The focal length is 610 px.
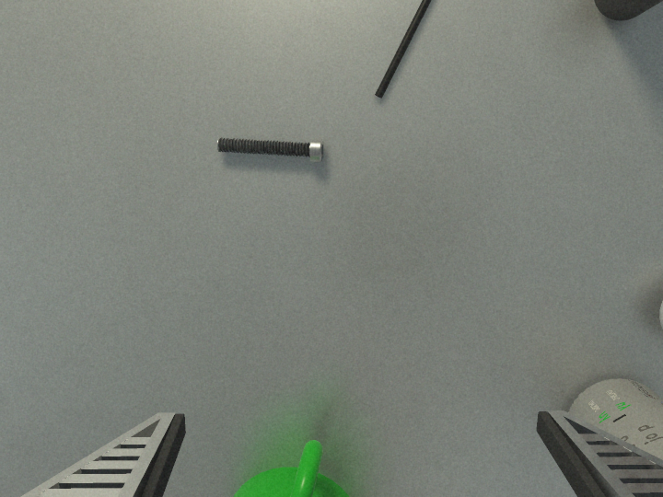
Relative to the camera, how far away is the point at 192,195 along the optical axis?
0.337m

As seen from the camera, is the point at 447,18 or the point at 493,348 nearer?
the point at 447,18

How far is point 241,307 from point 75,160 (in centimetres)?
12.4

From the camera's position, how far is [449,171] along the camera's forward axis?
0.322m

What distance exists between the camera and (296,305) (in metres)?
0.340

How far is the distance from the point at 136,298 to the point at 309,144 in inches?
5.22

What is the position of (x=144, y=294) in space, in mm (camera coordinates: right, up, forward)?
(-106, -26, 347)

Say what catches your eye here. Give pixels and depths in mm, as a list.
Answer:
- bolt (273,147): 320 mm

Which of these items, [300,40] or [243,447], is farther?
[243,447]

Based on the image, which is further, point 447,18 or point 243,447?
point 243,447

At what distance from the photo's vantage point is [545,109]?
1.028 feet

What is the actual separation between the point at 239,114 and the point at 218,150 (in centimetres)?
2.3

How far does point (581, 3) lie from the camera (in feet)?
1.001

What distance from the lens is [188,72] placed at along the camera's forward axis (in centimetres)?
32.8

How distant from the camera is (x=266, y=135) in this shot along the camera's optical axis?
329 millimetres

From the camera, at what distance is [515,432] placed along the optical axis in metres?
0.338

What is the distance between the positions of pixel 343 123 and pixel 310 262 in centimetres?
7.7

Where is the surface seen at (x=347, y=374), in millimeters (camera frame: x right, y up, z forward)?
(9, -70, 343)
